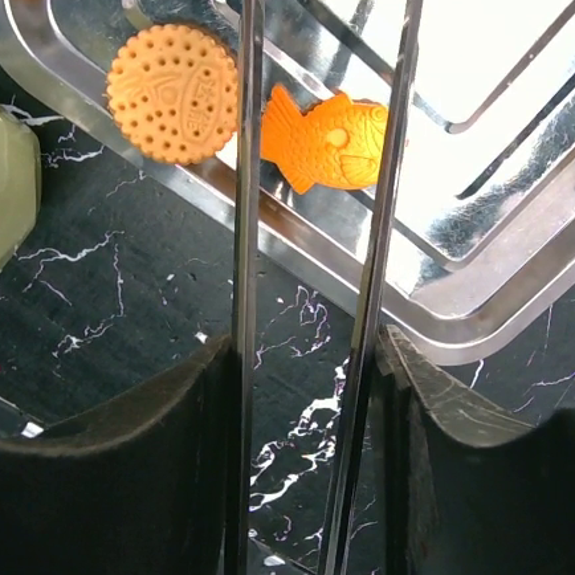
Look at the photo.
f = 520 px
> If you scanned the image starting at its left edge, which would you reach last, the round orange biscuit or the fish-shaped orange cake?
The fish-shaped orange cake
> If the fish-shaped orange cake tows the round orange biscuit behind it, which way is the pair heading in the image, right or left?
Right
